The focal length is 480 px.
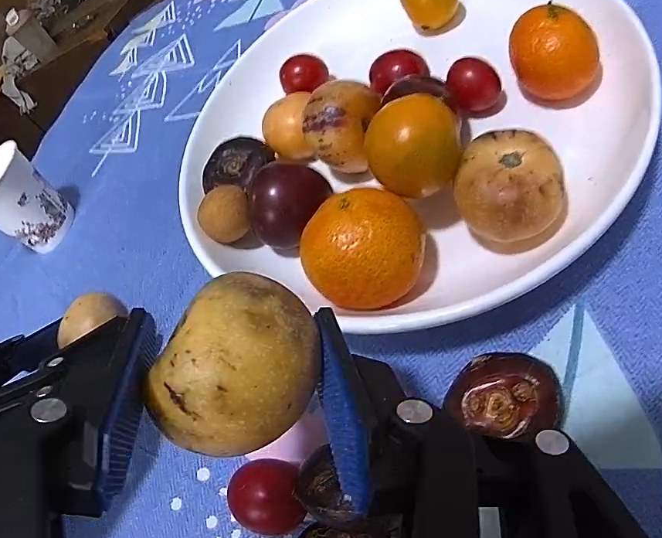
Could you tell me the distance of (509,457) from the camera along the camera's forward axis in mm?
81

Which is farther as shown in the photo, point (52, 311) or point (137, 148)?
point (137, 148)

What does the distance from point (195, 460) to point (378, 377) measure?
144mm

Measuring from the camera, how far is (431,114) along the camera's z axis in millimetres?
165

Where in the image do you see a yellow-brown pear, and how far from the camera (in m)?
(233,364), 0.097 m

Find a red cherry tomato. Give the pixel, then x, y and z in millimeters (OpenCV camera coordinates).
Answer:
(264, 495), at (-20, 82, 157)

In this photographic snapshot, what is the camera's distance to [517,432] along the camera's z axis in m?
0.14

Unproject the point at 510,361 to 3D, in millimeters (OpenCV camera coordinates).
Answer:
(61, 32, 151)

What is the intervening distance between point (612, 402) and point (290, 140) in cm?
19.6

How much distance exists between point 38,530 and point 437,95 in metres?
0.20

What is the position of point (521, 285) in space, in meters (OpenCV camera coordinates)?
(0.061, 0.007, 0.144)

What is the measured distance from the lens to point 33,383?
0.17 metres

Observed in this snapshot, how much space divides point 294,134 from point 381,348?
119mm

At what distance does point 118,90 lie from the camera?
0.47 meters

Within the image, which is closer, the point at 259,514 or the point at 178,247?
the point at 259,514

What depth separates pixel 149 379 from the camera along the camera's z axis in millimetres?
100

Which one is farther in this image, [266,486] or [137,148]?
[137,148]

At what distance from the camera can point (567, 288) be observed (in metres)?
0.17

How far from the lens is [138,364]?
3.88 inches
